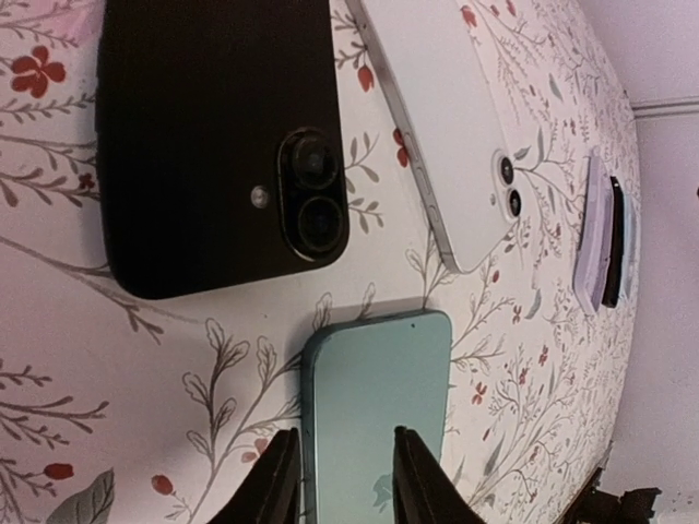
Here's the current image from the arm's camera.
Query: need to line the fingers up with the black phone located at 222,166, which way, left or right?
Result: From what I can see, left.
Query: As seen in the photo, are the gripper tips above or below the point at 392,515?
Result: In the photo, the gripper tips are above the point at 392,515.
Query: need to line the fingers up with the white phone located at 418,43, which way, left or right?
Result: From what I can see, right.
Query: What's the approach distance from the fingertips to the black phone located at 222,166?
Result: About 28 millimeters.
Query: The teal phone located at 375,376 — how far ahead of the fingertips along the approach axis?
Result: Approx. 38 millimeters.
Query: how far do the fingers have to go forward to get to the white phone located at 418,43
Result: Approx. 97 millimeters.
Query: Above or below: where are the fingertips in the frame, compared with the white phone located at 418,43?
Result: The fingertips appear below the white phone located at 418,43 in the frame.
